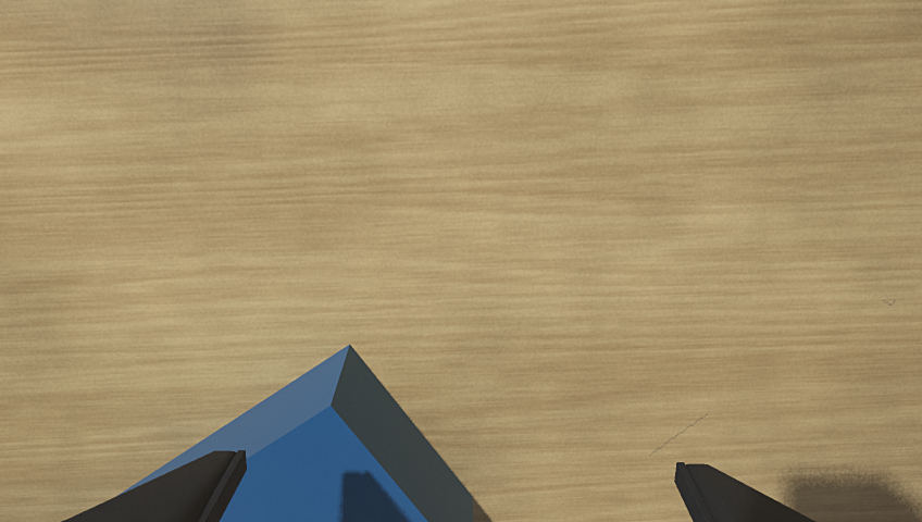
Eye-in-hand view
To get my fingers lined up with pixel (334, 406), which way and how far do I move sideways? (in metres) Just the number. Count right as positive.
-0.029
To get my fingers lined up with pixel (724, 421), which way and how far do I move sideways? (in metres) Just the number. Count right as positive.
+0.074
To get my fingers lined up with pixel (768, 369), which way and how far do I move sideways? (in metres) Just the number. Use signs: + is right.
+0.084
tcp to pixel (768, 369) along the approach axis, how far
(in metres) Just the number.
0.069
How far does the TCP still need to travel forward to reach the level of pixel (334, 406)? (in metres) Just the number.
0.034
